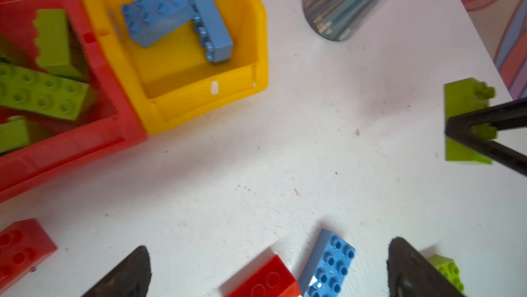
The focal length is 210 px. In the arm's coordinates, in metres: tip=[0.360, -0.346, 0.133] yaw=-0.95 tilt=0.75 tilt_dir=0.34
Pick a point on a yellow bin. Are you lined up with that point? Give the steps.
Yellow bin: at (197, 108)
Spot straight below the gripper: (218, 226)
Gap right in the picture: about -0.027 m
Gap up in the picture: about 0.098 m
Picture right, in the arm's axes = (cos(yaw), sin(yaw)) = (cos(-0.95), sin(-0.95)) = (0.582, -0.813)
Picture up, in the arm's axes = (-sin(yaw), cos(yaw)) = (0.813, 0.582)
Move = gap right * picture right + gap up * picture up = -0.027 * (0.582, -0.813) + 0.098 * (0.813, 0.582) = (0.064, 0.079) m
Goal = tip + move = (0.360, -0.346) + (0.064, 0.079) = (0.424, -0.267) m
Distance to move = sqrt(0.064^2 + 0.079^2) = 0.102 m
Lined up (within 0.02 m)? 0.102 >= 0.02, so no
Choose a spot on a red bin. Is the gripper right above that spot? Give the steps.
Red bin: at (47, 156)
Spot straight below the gripper: (218, 226)
Gap right in the picture: about -0.128 m
Gap up in the picture: about 0.053 m
Picture right, in the arm's axes = (cos(yaw), sin(yaw)) = (cos(-0.95), sin(-0.95)) = (0.582, -0.813)
Picture up, in the arm's axes = (-sin(yaw), cos(yaw)) = (0.813, 0.582)
Move = gap right * picture right + gap up * picture up = -0.128 * (0.582, -0.813) + 0.053 * (0.813, 0.582) = (-0.031, 0.135) m
Goal = tip + move = (0.360, -0.346) + (-0.031, 0.135) = (0.329, -0.211) m
Distance to move = sqrt((-0.031)^2 + 0.135^2) = 0.139 m
Lined up (within 0.02 m)? 0.139 >= 0.02, so no
